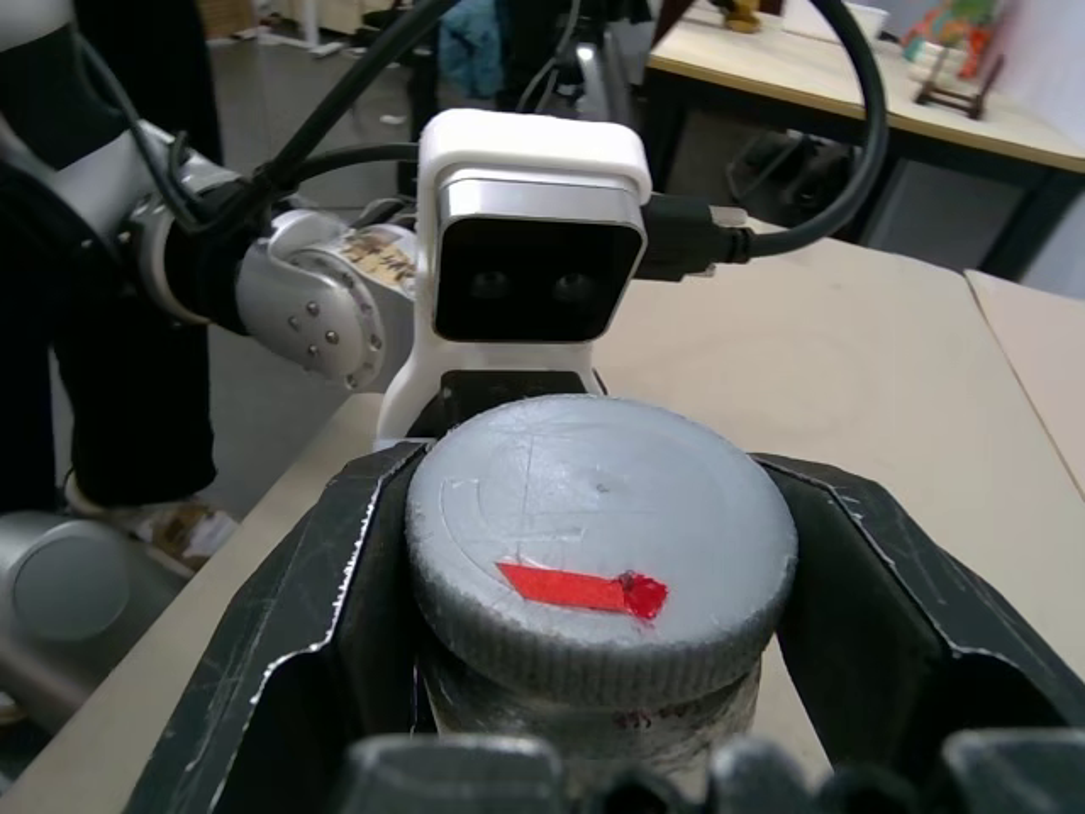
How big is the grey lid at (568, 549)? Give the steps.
Actual size ≈ 4.4 cm
Opposite edges: (409, 541), (793, 561)
Apparent size = √((793 − 409)² + (561 − 541)²) = 385 px
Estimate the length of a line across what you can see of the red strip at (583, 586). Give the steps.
Actual size ≈ 1.7 cm
Opposite edges: (502, 572), (663, 600)
Apparent size = √((663 − 502)² + (600 − 572)²) = 163 px
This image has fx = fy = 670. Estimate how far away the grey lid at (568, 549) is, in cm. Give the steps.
Distance from the camera = focal length × actual size / apparent size = 670 × 4.4 / 385 = 7.7 cm
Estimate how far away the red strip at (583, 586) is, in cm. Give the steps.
Distance from the camera = focal length × actual size / apparent size = 670 × 1.7 / 163 = 7.0 cm
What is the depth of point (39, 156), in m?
0.240
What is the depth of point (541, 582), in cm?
7.0
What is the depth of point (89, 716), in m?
0.189
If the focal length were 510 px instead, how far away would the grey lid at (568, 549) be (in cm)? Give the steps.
Distance from the camera = focal length × actual size / apparent size = 510 × 4.4 / 385 = 5.8 cm
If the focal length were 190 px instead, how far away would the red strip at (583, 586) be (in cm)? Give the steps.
Distance from the camera = focal length × actual size / apparent size = 190 × 1.7 / 163 = 2.0 cm
